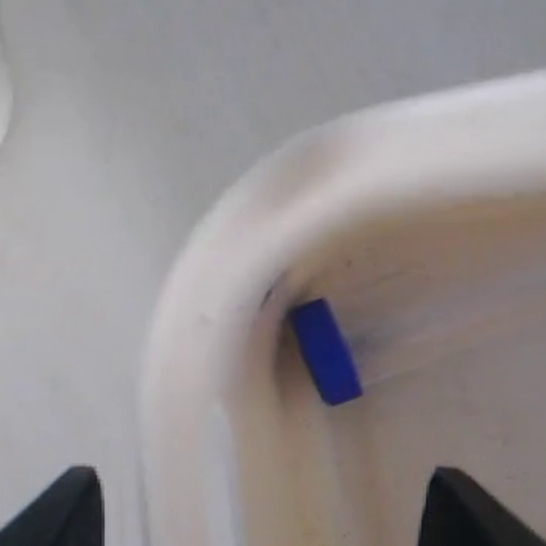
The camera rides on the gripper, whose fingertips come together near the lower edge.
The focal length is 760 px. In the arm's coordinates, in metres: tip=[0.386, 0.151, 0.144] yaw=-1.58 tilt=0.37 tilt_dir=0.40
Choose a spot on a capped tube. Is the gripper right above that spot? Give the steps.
Capped tube: pixel (326, 351)
Spot straight below the gripper: (322, 408)
Error right in the picture ≈ 0.002 m
Error up in the picture ≈ 0.021 m
Picture right, in the arm's axes = (cos(yaw), sin(yaw)) = (cos(-1.58), sin(-1.58)) = (-0.009, -1.000)
Picture up, in the arm's axes = (-sin(yaw), cos(yaw)) = (1.000, -0.009)
Move = error right × picture right + error up × picture up = 0.002 × (-0.009, -1.000) + 0.021 × (1.000, -0.009) = (0.021, -0.002) m
Target = tip + move = (0.386, 0.151) + (0.021, -0.002) = (0.407, 0.149) m
Distance to move = √(0.021² + (-0.002)²) = 0.021 m
Lined up (within 0.02 m)? 0.021 ≥ 0.02, so no
